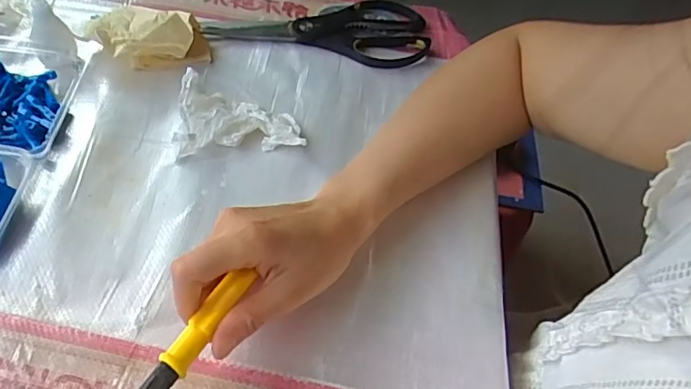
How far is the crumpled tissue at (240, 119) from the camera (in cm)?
43.8
